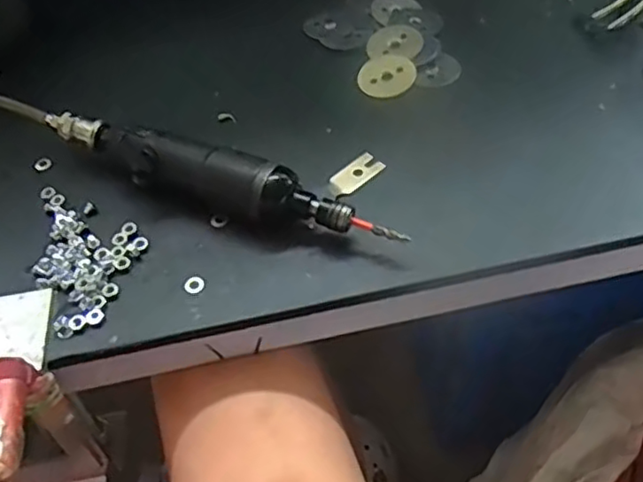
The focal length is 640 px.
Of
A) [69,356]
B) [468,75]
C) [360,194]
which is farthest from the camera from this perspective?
[468,75]

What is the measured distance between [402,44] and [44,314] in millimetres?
347

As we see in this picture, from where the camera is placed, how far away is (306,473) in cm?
39.1

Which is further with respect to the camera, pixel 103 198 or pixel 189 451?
pixel 103 198

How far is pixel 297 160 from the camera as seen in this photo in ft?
1.514

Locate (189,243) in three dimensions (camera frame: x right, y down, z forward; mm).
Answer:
(-91, 2, 435)

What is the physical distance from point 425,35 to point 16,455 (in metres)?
0.433

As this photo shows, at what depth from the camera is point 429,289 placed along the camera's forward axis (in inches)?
16.10

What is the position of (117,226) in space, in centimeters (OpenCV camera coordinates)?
(-14.2, -1.0, 44.3)

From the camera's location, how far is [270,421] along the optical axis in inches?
15.84

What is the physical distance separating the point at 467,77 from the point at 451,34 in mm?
52

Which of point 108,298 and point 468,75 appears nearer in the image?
point 108,298

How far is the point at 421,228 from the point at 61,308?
23.9 centimetres

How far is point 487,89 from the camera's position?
50.8 centimetres

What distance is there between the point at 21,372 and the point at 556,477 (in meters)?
0.409

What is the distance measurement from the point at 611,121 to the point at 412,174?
0.159m

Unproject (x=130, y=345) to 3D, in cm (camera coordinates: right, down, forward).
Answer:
(-11.8, 6.5, 39.2)

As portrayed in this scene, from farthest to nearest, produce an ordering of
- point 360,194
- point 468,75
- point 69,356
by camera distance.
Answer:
point 468,75
point 360,194
point 69,356

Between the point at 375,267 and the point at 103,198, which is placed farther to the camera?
the point at 103,198

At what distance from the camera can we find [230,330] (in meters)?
0.398

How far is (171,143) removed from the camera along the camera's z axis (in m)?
0.436

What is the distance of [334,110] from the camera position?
0.502m

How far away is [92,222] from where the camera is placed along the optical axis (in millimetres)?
449
